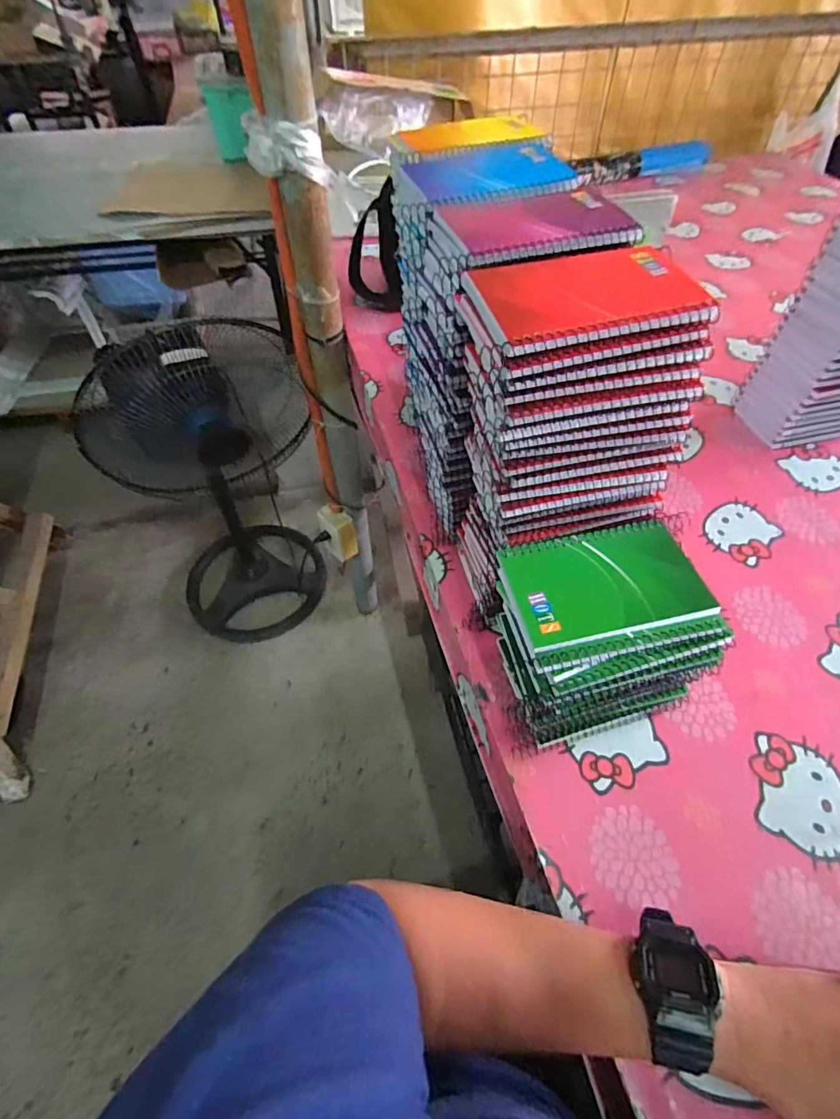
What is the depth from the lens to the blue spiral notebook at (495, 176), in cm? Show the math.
Opposite edges: (394, 185), (567, 162)
Physical span parallel to the image plane ≈ 14.7 cm
Span in the image = sqrt((567 - 394)^2 + (185 - 162)^2) = 175 px
Focal length ≈ 500 px
Distance = focal length * physical span / span in the image = 500 * 14.7 / 175 = 42.0 cm
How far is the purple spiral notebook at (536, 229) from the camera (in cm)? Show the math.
Opposite edges: (429, 243), (633, 218)
Physical span parallel to the image plane ≈ 15.1 cm
Span in the image = sqrt((633 - 429)^2 + (243 - 218)^2) = 206 px
Distance = focal length * physical span / span in the image = 500 * 15.1 / 206 = 36.7 cm
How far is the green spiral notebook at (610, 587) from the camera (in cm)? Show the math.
Opposite edges: (511, 605), (693, 565)
Physical span parallel to the image plane ≈ 13.1 cm
Span in the image = sqrt((693 - 511)^2 + (605 - 565)^2) = 186 px
Distance = focal length * physical span / span in the image = 500 * 13.1 / 186 = 35.2 cm
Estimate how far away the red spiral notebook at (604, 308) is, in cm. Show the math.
Opposite edges: (479, 320), (703, 288)
Physical span parallel to the image plane ≈ 13.7 cm
Span in the image = sqrt((703 - 479)^2 + (320 - 288)^2) = 226 px
Distance = focal length * physical span / span in the image = 500 * 13.7 / 226 = 30.3 cm
